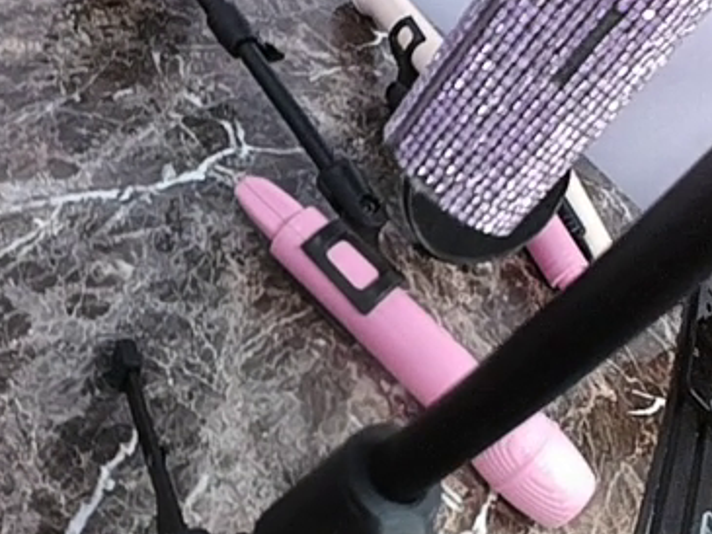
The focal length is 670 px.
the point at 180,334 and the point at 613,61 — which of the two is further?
the point at 180,334

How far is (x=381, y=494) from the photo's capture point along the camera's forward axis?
0.095 meters

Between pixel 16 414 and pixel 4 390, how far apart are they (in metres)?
0.011

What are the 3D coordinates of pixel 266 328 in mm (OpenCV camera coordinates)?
(-43, 29, 317)

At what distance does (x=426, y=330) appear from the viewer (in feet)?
1.039

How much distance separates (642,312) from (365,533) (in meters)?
0.052

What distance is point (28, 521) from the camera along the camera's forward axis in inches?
8.02

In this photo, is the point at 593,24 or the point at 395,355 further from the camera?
the point at 395,355

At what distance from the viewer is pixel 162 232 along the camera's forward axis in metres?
0.321

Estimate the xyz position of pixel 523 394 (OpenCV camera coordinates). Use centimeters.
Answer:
(2.0, 1.5, 7.8)

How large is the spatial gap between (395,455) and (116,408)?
0.623 ft

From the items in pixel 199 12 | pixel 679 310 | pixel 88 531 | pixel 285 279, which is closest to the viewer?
pixel 88 531

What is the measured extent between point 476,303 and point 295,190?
13.2cm

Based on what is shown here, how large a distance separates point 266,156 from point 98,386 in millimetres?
193

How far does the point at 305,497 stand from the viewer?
105 mm

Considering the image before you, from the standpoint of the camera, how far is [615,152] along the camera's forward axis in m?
0.730

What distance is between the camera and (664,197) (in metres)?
0.065

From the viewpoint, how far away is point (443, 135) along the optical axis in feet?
0.392

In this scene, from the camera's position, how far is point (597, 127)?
4.61 inches

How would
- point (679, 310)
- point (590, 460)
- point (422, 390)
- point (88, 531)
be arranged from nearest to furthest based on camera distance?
1. point (88, 531)
2. point (422, 390)
3. point (590, 460)
4. point (679, 310)

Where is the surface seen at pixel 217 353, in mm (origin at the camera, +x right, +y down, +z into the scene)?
(-62, 38, 293)

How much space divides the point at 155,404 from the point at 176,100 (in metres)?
0.208
